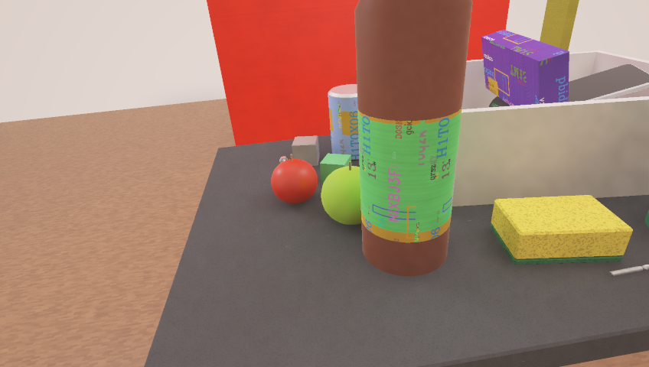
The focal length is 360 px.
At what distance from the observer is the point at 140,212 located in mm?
2290

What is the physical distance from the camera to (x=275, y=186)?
0.466 metres

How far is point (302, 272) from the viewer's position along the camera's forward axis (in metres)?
0.366

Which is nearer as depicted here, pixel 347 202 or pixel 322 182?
pixel 347 202

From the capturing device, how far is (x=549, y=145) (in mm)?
415

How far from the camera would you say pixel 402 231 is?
12.86 inches

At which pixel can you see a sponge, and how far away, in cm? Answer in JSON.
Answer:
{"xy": [559, 230], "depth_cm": 33.4}

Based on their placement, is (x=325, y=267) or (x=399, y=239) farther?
(x=325, y=267)

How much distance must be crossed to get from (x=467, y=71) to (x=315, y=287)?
0.509m

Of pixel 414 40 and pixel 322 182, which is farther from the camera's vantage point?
pixel 322 182

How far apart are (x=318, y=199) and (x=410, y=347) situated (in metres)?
0.250

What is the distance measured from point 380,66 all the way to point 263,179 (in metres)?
0.332

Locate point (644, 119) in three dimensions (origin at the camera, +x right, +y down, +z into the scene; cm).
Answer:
(35.2, -7.0, 40.0)

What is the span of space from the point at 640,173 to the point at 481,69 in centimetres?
31.1

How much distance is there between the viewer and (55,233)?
214.8 centimetres

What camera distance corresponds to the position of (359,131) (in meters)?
0.323

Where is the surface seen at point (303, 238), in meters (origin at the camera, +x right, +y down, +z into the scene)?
(-0.024, 0.063, 0.417)

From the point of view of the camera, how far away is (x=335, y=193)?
0.401 metres

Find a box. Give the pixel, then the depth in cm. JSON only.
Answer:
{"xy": [525, 69], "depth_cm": 48.5}

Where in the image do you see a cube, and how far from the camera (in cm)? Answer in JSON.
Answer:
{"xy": [306, 149], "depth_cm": 57.7}
